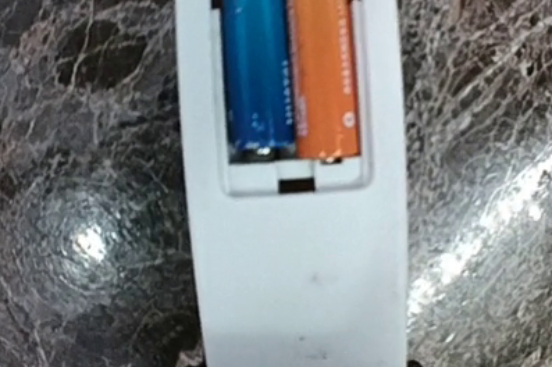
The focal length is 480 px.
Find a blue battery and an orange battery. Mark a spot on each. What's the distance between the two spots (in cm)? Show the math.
Blue battery: at (253, 3), depth ≈ 7.4 cm
Orange battery: at (321, 42), depth ≈ 7.5 cm
Difference across the image ≈ 1.3 cm
Depth difference = 7.5 - 7.4 = 0.1 cm
Distance = sqrt(difference across the image^2 + depth difference^2) = sqrt(1.3^2 + 0.1^2) = 1.3 cm
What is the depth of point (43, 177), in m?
0.092
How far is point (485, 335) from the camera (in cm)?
9.8
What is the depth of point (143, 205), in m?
0.093
